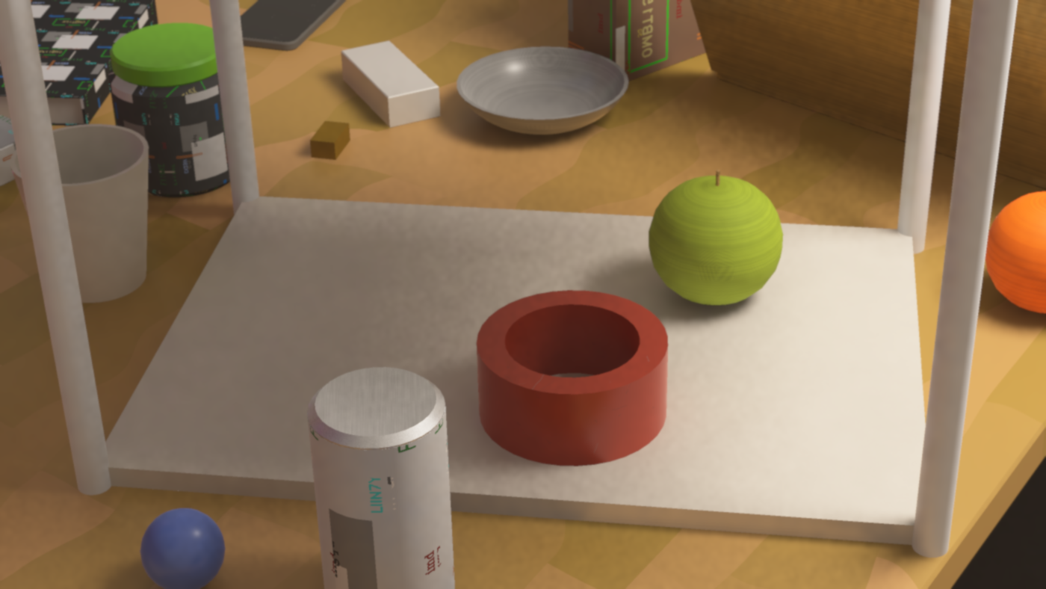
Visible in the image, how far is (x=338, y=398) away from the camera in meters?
0.887

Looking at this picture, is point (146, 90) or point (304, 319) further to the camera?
point (146, 90)

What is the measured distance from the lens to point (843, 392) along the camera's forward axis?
1074 mm

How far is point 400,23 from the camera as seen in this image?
1.583 meters

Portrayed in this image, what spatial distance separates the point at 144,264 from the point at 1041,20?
1.969 ft

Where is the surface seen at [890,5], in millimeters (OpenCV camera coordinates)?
(251, -197, 1265)

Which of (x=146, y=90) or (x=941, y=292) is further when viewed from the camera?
(x=146, y=90)

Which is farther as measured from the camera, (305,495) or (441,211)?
(441,211)

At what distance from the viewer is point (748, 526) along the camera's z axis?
0.985 metres

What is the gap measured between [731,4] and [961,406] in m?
0.544

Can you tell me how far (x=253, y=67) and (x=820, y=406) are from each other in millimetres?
645

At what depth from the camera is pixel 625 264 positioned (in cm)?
120.4

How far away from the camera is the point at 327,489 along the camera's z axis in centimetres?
88.4

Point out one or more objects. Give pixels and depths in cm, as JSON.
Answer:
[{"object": "can", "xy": [382, 481], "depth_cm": 86.9}, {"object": "jar", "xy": [172, 105], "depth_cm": 127.9}]

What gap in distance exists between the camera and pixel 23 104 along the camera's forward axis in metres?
0.903

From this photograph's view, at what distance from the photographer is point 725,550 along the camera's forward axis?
3.198 ft

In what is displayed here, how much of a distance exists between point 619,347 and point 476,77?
0.423 meters

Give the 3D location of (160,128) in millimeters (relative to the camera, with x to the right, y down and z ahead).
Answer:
(-252, -115, 1288)
